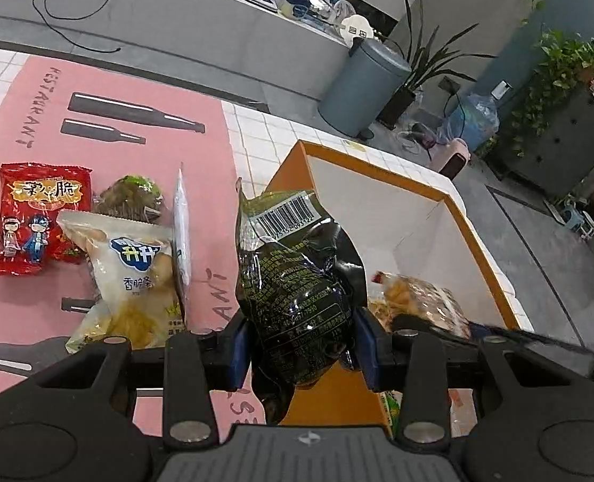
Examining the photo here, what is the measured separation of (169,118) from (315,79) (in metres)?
1.325

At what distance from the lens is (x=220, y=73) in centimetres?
147.4

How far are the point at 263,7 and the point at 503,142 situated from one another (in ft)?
6.386

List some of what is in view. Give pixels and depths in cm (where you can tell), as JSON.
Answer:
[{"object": "pale chip bag", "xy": [130, 276], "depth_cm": 24.1}, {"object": "orange box", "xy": [472, 239], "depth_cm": 40.1}, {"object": "green-topped pack", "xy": [130, 197], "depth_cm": 29.6}, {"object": "dark green snack bag", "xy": [297, 286], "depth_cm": 12.9}, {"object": "red snack bag", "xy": [35, 215], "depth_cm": 25.7}, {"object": "clear pack", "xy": [181, 239]}]

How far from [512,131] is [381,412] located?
9.000 ft

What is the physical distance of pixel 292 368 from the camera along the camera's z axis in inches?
4.96

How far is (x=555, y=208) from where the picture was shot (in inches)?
121.39

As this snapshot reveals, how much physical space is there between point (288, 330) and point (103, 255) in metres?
0.162

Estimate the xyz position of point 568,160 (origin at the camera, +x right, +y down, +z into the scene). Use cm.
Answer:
(211.4, -60.7, 253.3)

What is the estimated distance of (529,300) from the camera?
1606 millimetres

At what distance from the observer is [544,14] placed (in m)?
1.789

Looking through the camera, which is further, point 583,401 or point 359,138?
point 359,138

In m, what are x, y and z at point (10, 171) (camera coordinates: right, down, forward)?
(-0.244, -0.056, 0.269)

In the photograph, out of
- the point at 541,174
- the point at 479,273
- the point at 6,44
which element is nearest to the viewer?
the point at 479,273

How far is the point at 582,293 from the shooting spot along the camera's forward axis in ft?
7.034

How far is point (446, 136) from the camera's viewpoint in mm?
2254

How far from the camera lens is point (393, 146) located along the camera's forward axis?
1.854 meters

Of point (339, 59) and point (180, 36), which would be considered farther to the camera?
point (339, 59)
